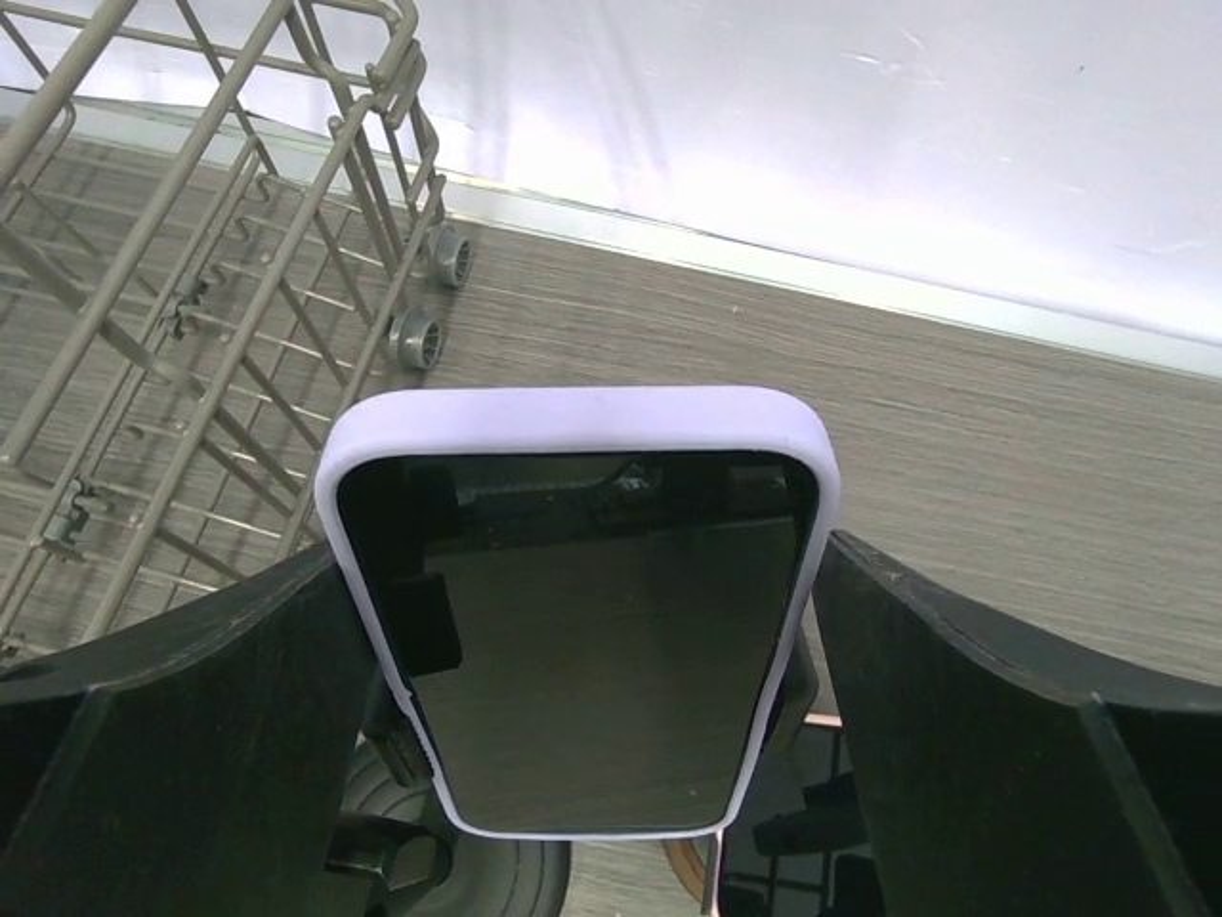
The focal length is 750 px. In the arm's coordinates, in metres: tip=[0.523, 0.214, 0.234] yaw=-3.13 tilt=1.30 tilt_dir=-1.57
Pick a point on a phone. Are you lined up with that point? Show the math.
Phone: at (579, 564)
Where the gripper would land, going straight down: (600, 547)
Gap right in the picture ≈ -0.004 m
Gap up in the picture ≈ -0.011 m
Picture right, in the arm's axes = (cos(yaw), sin(yaw)) = (cos(-3.13), sin(-3.13)) = (-1.000, -0.012)
Picture up, in the arm's axes = (-sin(yaw), cos(yaw)) = (0.012, -1.000)
Move = gap right × picture right + gap up × picture up = -0.004 × (-1.000, -0.012) + (-0.011) × (0.012, -1.000) = (0.004, 0.011) m
New position = tip + move = (0.523, 0.214) + (0.004, 0.011) = (0.527, 0.225) m
Distance to move = √(0.004² + 0.011²) = 0.012 m
Lined up (within 0.02 m)? 0.012 < 0.02, so yes
